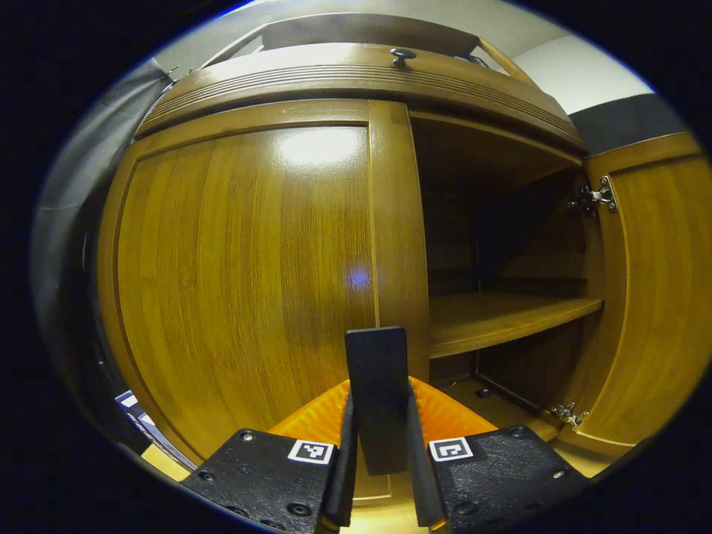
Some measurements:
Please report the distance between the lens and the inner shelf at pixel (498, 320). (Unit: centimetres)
I'd estimate 20 cm.

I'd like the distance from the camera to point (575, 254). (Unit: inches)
Looks like 9 in.

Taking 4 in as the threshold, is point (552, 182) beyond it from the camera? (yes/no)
Yes

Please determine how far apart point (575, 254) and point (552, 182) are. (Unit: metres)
Straight line: 0.13 m.

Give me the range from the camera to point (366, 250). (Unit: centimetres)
It's roughly 14 cm from the lens.

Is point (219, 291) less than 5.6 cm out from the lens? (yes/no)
No

